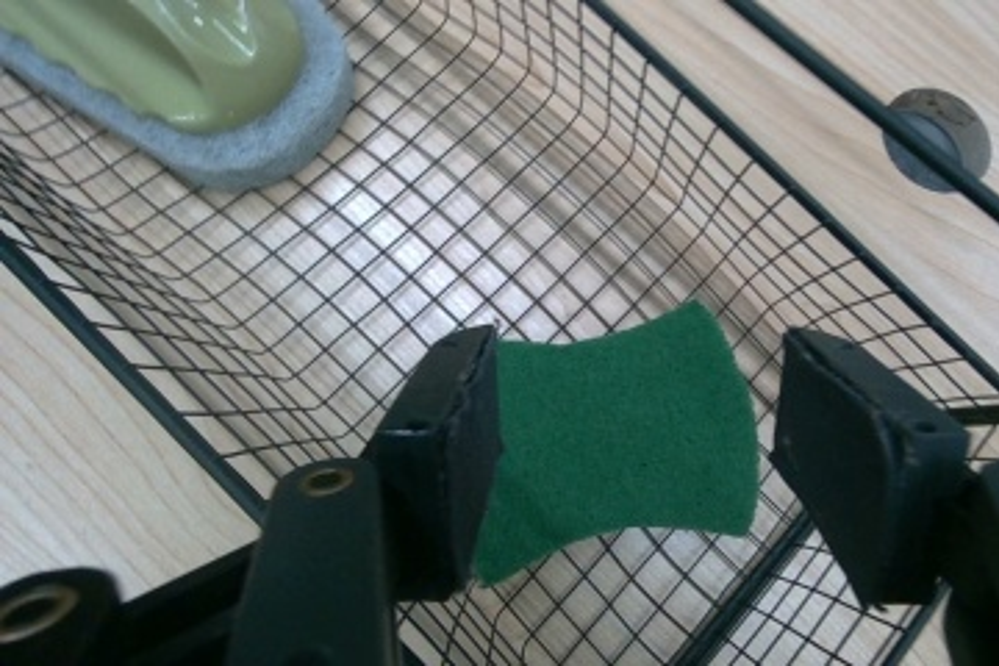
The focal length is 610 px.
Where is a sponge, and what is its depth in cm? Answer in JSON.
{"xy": [625, 420], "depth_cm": 18.6}
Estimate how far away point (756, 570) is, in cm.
20.6
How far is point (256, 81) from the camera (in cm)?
19.4
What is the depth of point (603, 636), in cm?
19.7
